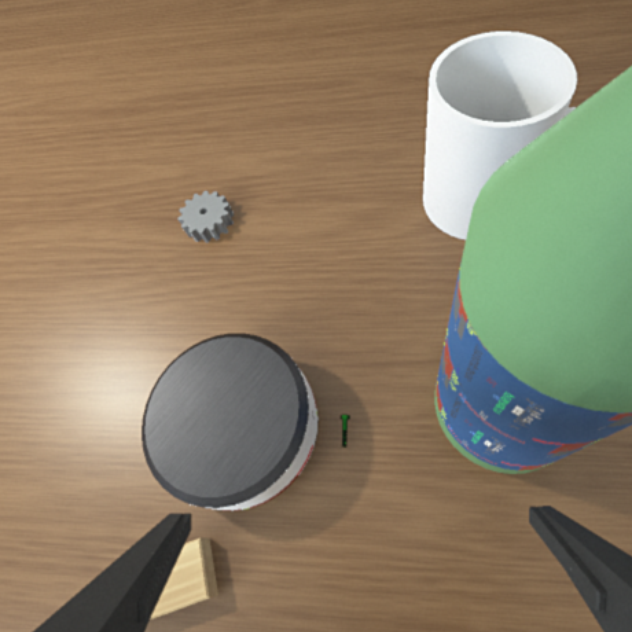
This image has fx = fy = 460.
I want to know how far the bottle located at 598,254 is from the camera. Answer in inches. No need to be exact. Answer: 3 inches.
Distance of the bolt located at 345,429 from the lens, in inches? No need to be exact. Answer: 10 inches.
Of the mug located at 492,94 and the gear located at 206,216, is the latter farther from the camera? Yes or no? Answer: Yes.
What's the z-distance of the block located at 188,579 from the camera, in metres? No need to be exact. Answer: 0.22 metres.
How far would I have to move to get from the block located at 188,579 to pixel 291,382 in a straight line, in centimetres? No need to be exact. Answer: 10 centimetres.
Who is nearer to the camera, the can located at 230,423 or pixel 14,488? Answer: The can located at 230,423.
